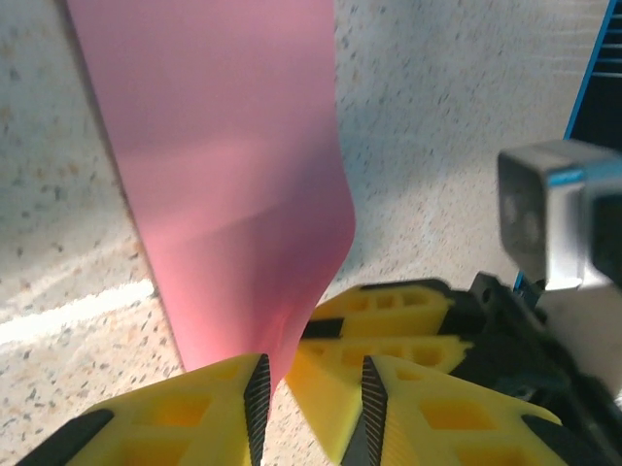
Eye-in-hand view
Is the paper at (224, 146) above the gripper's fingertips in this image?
yes
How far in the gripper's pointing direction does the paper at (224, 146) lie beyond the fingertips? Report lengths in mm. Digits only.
62
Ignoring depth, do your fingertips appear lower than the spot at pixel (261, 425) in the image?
no
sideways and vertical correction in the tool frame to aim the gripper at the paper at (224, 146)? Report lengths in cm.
left by 3.2, then up by 4.0
